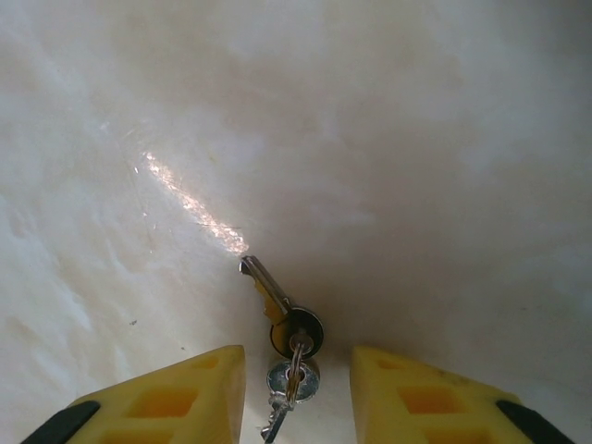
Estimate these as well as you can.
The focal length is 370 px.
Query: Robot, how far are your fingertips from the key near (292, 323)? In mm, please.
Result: 10
